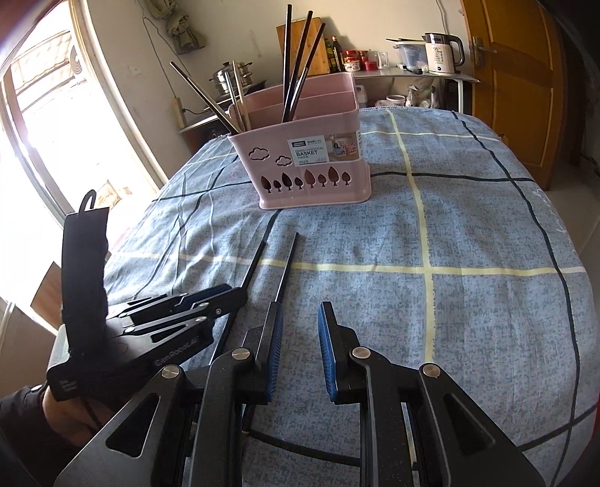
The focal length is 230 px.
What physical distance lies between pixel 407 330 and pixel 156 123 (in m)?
1.647

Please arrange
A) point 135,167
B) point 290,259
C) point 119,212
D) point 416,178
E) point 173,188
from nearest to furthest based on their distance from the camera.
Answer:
point 290,259 < point 416,178 < point 173,188 < point 135,167 < point 119,212

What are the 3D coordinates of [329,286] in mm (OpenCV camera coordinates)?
(27, 30, 197)

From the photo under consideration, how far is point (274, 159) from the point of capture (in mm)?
244

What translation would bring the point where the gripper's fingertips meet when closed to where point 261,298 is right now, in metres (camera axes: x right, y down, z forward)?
(-0.035, 0.006, 0.079)

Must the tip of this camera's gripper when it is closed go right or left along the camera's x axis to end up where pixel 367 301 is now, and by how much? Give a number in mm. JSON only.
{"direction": "right", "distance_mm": 54}

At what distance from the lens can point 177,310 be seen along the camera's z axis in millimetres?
177

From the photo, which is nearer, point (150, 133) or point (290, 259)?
point (290, 259)

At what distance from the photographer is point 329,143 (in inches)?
8.48

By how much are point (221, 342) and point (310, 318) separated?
8.4cm

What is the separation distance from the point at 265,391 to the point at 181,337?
0.076 metres

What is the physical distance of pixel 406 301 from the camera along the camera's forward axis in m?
0.165

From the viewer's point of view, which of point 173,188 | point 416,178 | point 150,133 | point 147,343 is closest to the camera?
point 147,343

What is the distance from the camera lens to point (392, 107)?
0.441 m

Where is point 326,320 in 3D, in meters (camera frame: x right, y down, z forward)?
(0.013, 0.031, 0.103)

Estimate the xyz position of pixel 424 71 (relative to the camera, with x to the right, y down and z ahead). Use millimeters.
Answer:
(633, -907, 762)

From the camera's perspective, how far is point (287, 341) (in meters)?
0.176

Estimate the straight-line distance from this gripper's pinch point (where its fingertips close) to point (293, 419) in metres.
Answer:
0.083

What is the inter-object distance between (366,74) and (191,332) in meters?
1.329

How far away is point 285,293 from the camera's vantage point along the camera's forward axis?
0.205 meters

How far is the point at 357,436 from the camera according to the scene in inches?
4.43

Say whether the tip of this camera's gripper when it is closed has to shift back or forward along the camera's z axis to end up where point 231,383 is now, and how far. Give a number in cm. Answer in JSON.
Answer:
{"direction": "back", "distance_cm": 6.7}

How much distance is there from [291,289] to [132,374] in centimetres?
15.0

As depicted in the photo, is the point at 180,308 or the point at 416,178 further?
the point at 416,178

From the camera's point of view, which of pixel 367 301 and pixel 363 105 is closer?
pixel 367 301

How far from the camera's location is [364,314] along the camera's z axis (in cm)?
17.2

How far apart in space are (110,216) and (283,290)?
3.987 m
